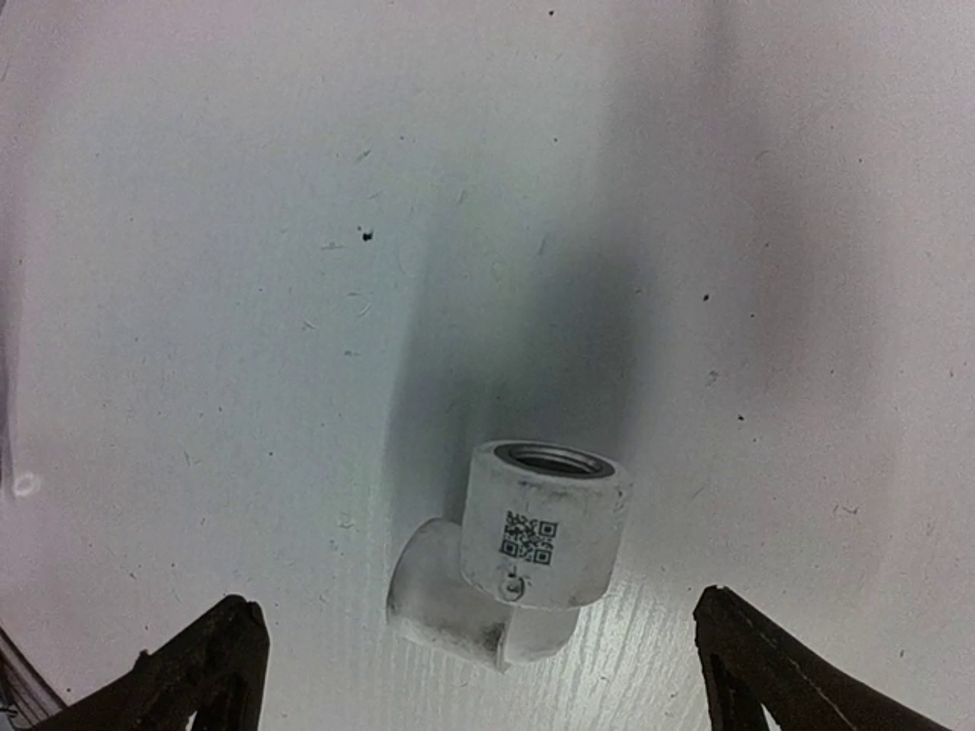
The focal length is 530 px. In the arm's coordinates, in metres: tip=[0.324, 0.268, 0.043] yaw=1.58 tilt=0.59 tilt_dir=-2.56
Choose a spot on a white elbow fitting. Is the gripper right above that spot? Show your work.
White elbow fitting: at (541, 526)
Going straight down, the gripper lands at: (504, 607)
Error right in the picture ≈ 0.007 m
Error up in the picture ≈ 0.020 m
Picture right, in the arm's axes = (cos(yaw), sin(yaw)) = (cos(1.58), sin(1.58)) = (-0.009, 1.000)
Picture up, in the arm's axes = (-sin(yaw), cos(yaw)) = (-1.000, -0.009)
Move = error right × picture right + error up × picture up = 0.007 × (-0.009, 1.000) + 0.020 × (-1.000, -0.009) = (-0.020, 0.007) m
Goal = tip + move = (0.324, 0.268) + (-0.020, 0.007) = (0.304, 0.275) m
Distance to move = √((-0.020)² + 0.007²) = 0.021 m
Lined up (within 0.02 m)? 0.021 ≥ 0.02, so no
